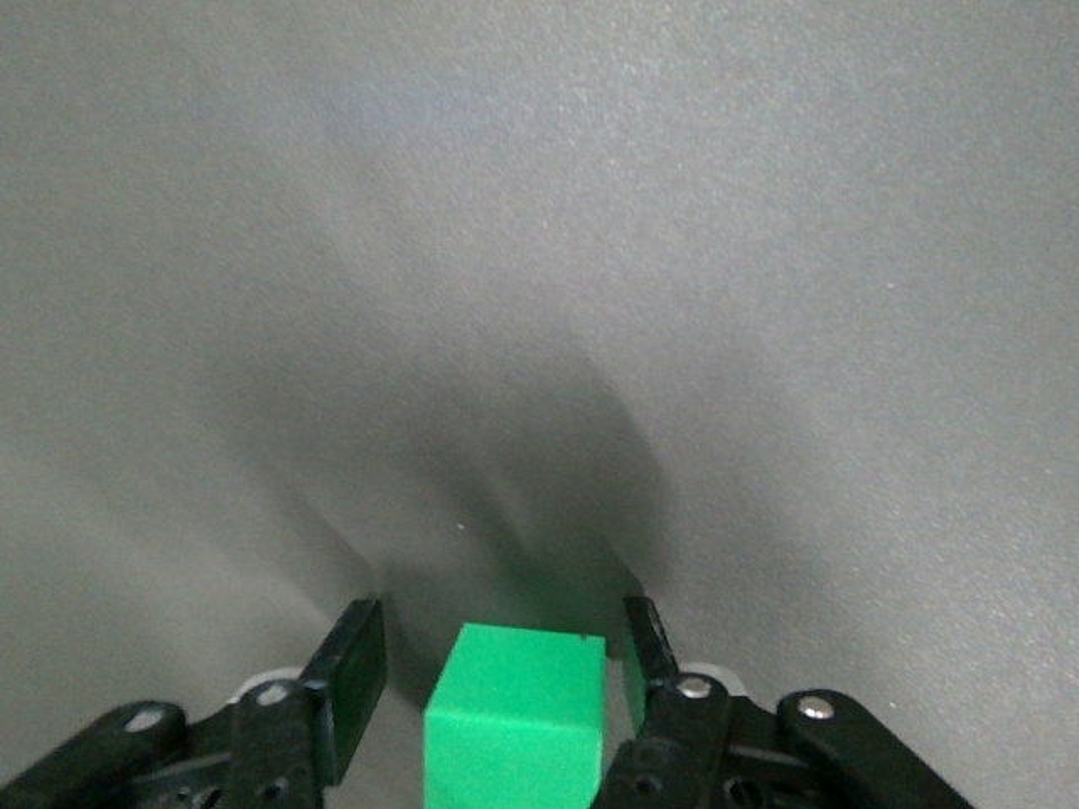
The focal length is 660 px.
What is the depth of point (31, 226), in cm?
13.9
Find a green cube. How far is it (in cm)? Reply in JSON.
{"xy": [515, 708], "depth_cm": 12.2}
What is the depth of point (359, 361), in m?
0.138
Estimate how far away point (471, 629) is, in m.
0.148
